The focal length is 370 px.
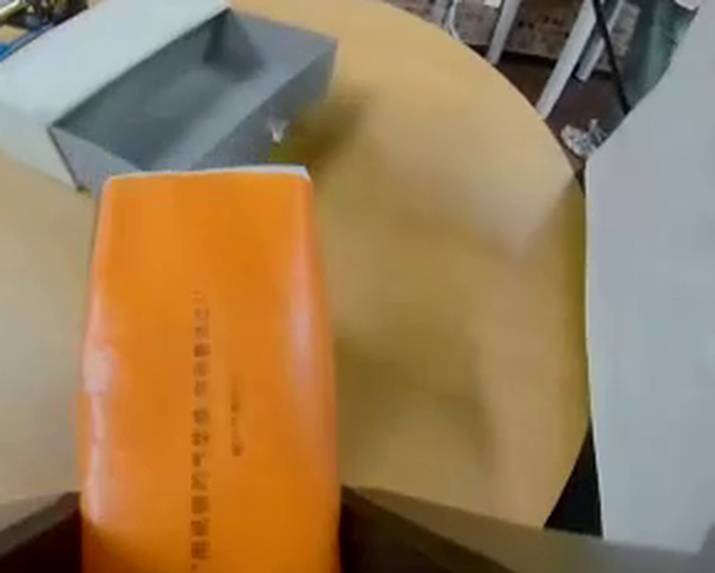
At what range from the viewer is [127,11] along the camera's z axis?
28.9 cm

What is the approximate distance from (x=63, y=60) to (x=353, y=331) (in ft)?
1.114

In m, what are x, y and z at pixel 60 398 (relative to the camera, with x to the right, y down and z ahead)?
(-0.181, 0.073, 0.177)

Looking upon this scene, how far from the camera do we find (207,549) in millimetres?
79

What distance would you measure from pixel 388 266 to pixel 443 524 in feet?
0.721

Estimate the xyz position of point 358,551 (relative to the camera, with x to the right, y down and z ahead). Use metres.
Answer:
(0.006, 0.072, 0.093)

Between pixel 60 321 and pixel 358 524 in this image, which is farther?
pixel 60 321

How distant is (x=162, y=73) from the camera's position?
0.308 m

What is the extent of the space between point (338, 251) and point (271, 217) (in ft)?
0.580

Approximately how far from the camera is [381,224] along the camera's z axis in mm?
312

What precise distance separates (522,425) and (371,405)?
0.358ft

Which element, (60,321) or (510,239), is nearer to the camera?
(60,321)

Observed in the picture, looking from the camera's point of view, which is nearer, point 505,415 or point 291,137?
point 505,415

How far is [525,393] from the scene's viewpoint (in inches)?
10.70

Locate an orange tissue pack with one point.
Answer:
(214,403)

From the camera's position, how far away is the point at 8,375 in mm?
170

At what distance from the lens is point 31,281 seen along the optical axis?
0.208 meters

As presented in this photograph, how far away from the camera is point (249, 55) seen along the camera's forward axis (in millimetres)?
365
